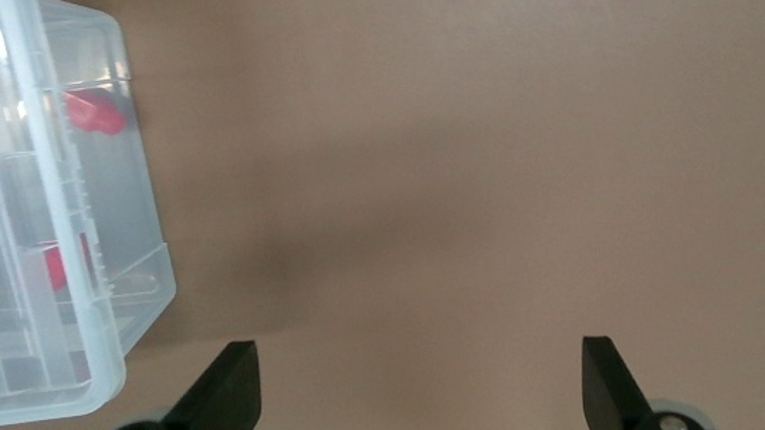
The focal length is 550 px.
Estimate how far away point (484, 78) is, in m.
0.596
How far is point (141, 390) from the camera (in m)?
0.665
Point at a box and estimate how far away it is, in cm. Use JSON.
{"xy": [87, 274], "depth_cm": 46.2}
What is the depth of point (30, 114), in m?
0.427
